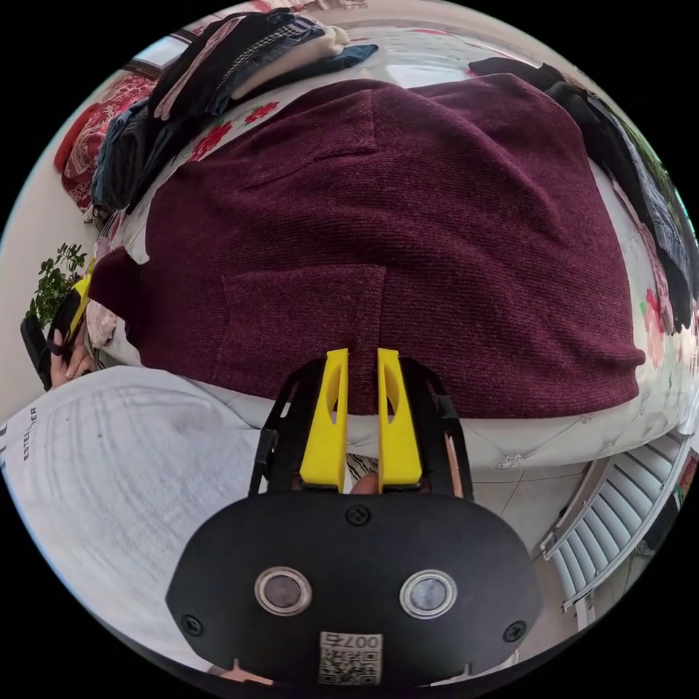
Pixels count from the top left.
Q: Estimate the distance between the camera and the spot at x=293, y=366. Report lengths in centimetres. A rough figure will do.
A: 18
